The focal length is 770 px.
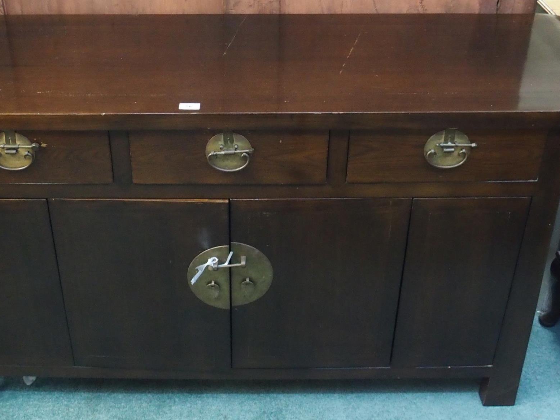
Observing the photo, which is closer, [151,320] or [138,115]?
[138,115]

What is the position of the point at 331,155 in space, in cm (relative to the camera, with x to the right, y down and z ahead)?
(8, -8, 116)

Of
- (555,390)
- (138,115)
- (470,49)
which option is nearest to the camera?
(138,115)

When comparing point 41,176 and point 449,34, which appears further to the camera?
point 449,34

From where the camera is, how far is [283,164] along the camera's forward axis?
1.16 meters

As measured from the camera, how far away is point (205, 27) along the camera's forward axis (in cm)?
141

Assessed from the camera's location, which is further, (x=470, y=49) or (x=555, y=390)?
(x=555, y=390)

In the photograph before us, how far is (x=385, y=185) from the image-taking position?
1.20m

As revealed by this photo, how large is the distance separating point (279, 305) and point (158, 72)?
455mm

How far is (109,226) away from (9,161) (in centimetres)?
19

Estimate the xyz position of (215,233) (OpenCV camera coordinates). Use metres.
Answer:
(-0.10, 0.04, 1.24)

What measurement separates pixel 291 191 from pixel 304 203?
0.03 m

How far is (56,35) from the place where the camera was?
1354 mm

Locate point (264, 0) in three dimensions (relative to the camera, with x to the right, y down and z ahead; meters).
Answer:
(-0.03, -0.41, 1.48)

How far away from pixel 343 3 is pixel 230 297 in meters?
0.61

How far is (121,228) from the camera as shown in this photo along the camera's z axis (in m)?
1.23

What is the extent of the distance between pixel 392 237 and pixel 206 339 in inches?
15.5

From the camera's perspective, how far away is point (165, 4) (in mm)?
1481

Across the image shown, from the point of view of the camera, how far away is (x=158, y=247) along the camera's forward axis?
4.13 ft

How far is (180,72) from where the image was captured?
1.21 meters

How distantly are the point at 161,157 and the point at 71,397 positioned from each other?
2.06 feet

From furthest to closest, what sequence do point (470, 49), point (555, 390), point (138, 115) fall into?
point (555, 390)
point (470, 49)
point (138, 115)

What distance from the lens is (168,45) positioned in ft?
4.33
